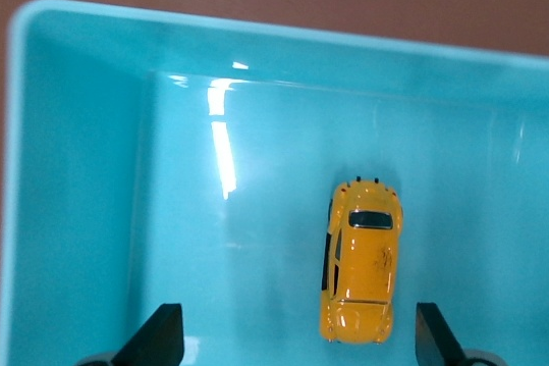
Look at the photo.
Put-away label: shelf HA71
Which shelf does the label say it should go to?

Shelf HA71

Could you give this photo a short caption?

A yellow toy car sits in a blue bin below an open gripper.

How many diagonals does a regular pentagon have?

A regular pentagon has five diagonals.

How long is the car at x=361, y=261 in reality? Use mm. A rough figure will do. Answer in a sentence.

At full length, the car at x=361, y=261 measures close to 91mm.

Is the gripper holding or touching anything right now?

Nothing, it looks empty.

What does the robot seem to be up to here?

It seems to be reaching into a bin to pick something up.

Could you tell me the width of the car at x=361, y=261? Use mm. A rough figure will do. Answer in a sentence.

The estimated width of the car at x=361, y=261 is 40mm.

